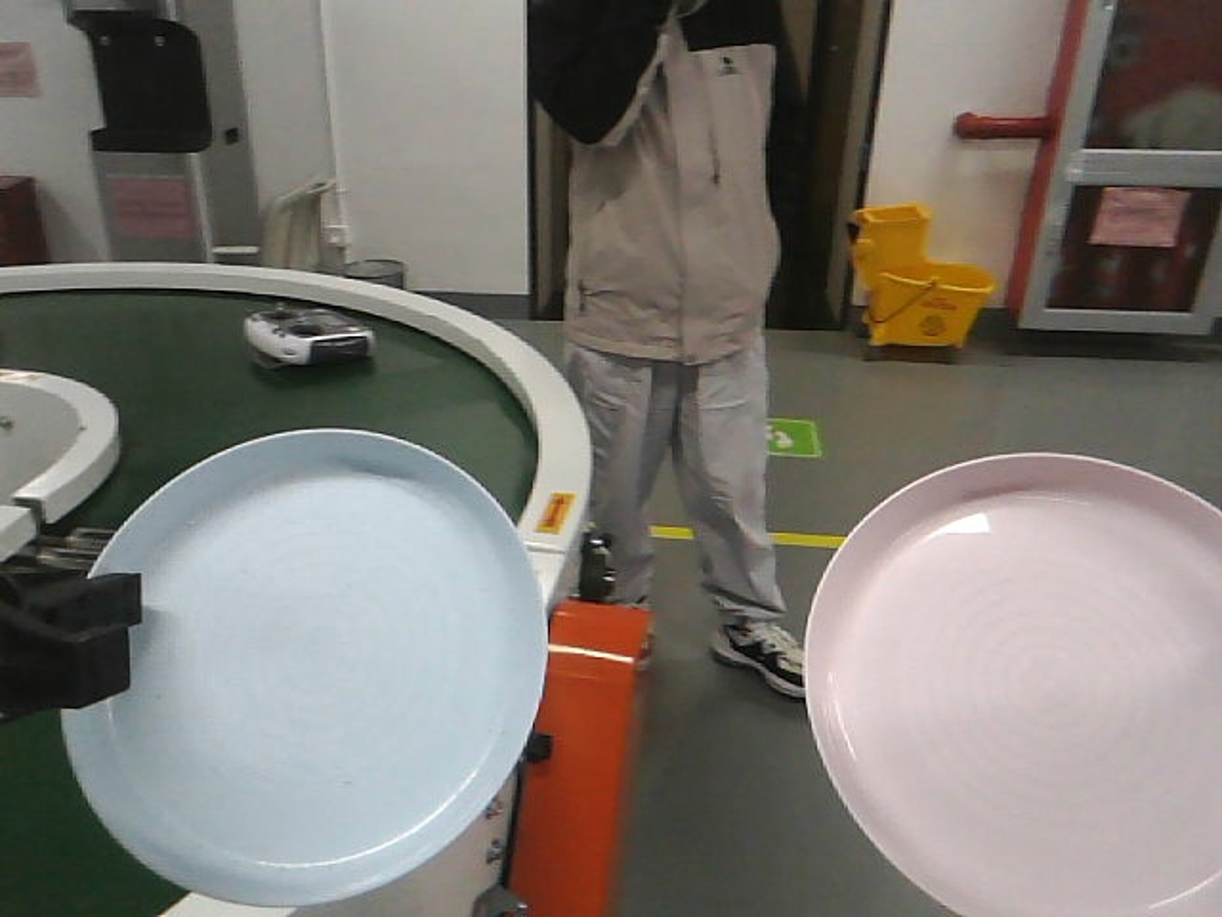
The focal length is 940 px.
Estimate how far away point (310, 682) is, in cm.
38.3
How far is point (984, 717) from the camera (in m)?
0.37
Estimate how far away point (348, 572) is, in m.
0.40
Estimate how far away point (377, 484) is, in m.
0.42
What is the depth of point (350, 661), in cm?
38.8
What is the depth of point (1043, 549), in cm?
39.4
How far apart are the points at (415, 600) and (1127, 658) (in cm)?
28.7
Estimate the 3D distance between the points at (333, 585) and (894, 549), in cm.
24.2
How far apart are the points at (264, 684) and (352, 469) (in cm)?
9.7
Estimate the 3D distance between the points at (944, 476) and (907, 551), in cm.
3.6
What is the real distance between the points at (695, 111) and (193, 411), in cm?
89.1
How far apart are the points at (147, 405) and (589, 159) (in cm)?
78.5
